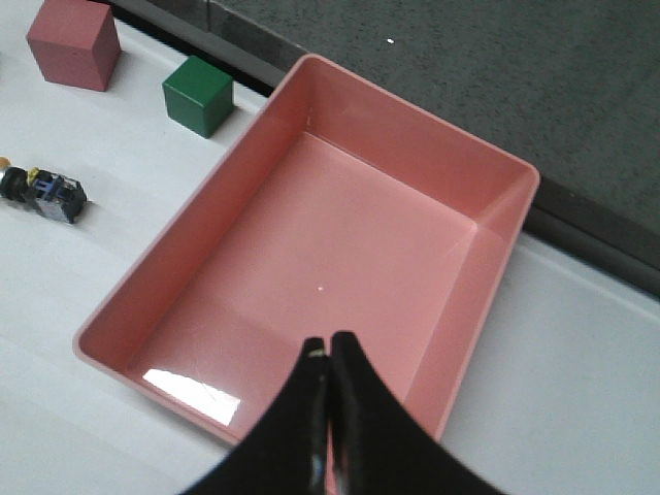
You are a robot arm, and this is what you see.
Before I do anything, I need to know how wide the green cube at (x=198, y=90) is. (in millimetres)
=> 67 mm
Give an estimate of the distance between the pink cube at (x=72, y=35) and the green cube at (x=198, y=90). (in millimetres)
=> 124 mm
distance camera the green cube at (x=198, y=90)
(in millimetres)
=> 478 mm
